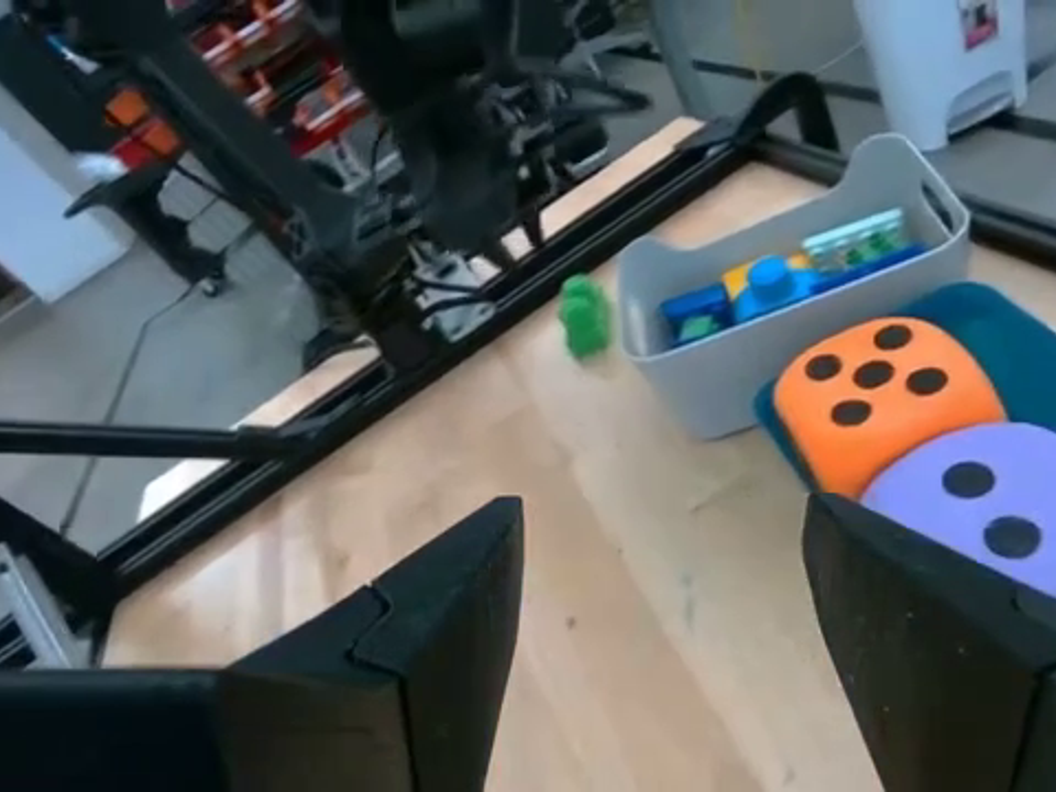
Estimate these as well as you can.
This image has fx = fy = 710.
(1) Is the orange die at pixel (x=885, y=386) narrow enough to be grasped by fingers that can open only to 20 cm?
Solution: Yes
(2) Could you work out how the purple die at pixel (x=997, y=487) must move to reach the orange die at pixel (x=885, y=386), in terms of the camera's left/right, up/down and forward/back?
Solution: Left by 1.8 cm, up by 3.7 cm and forward by 5.2 cm
